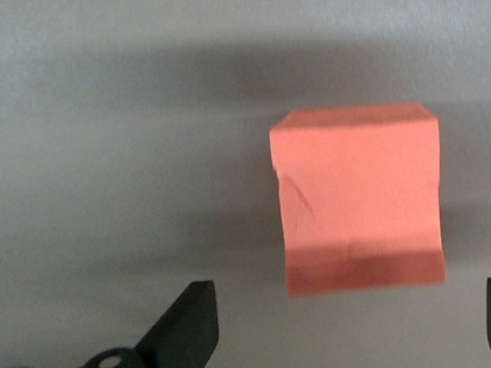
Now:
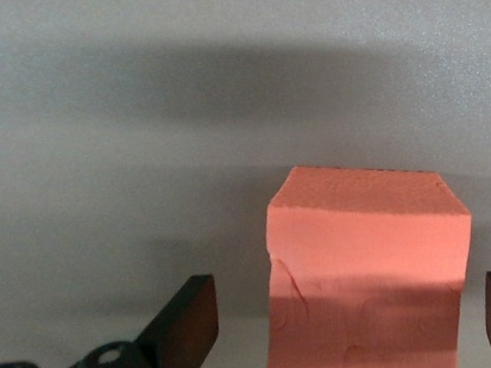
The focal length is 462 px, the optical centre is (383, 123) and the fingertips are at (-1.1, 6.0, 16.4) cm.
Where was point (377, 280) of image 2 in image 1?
[367, 183]
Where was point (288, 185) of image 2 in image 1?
[287, 121]
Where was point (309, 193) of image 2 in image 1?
[305, 123]
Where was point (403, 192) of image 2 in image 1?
[385, 115]
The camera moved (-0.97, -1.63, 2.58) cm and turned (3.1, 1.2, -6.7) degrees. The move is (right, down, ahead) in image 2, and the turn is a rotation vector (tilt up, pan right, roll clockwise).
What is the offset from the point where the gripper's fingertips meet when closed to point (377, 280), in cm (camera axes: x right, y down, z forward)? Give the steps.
In image 1: (367, 183)
Lens distortion: small
Without the rotation = (367, 183) rotated by (-3.1, -1.2, 6.7) degrees = (349, 206)
Parallax in y = 206 - 280 = -74 px
Pixels from centre = 206 - 123 = 83 px
Depth = (focal length × move down - pixels from centre × move ahead) / parallax = (462 × (-1.63) - 83 × 2.58) / (-74) = (-753.06 - 214.14) / (-74) = -967.2 / (-74) = 13.1 cm
Right of the camera = (x - centre x) × depth / focal length = (377 - 383) × 13.1 / 462 = -0.2 cm
Down from the camera = (y - centre y) × depth / focal length = (280 - 123) × 13.1 / 462 = 4.5 cm
From the fingertips = (right, down, depth) - fingertips = (-0.2, 4.5, 13.1) - (-1.1, 6.0, 16.4) = (0.9, -1.5, -3.3) cm
Between the fingers? no
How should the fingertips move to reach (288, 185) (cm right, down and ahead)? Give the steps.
In image 1: (287, 121)
Lens distortion: small
Without the rotation = (287, 121) rotated by (-3.1, -1.2, 6.7) degrees = (276, 134)
Parallax in y = 134 - 185 = -51 px
Pixels from centre = 134 - 123 = 11 px
Depth = (focal length × move down - pixels from centre × move ahead) / parallax = (462 × (-1.63) - 11 × 2.58) / (-51) = (-753.06 - 28.38) / (-51) = -781.44 / (-51) = 15.3 cm
Right of the camera = (x - centre x) × depth / focal length = (288 - 383) × 15.3 / 462 = -3.1 cm
Down from the camera = (y - centre y) × depth / focal length = (185 - 123) × 15.3 / 462 = 2.1 cm
From the fingertips = (right, down, depth) - fingertips = (-3.1, 2.1, 15.3) - (-1.1, 6.0, 16.4) = (-2.0, -3.9, -1.1) cm
Between the fingers? no
